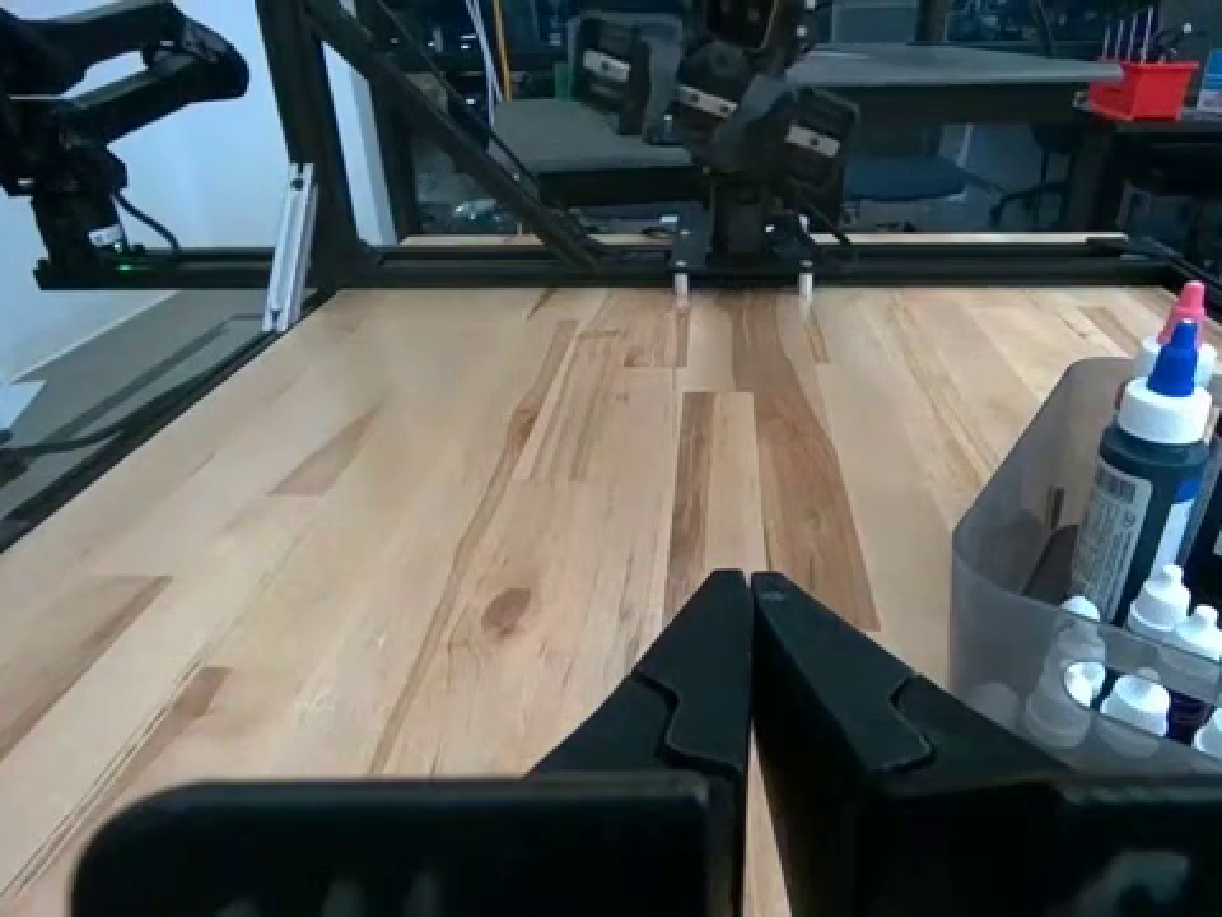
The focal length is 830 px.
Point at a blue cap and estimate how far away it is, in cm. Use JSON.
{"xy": [1179, 355], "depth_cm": 27.9}
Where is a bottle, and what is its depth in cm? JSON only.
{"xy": [1151, 449], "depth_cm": 28.2}
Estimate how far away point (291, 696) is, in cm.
30.5
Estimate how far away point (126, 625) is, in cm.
34.1
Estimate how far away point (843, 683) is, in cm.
7.2
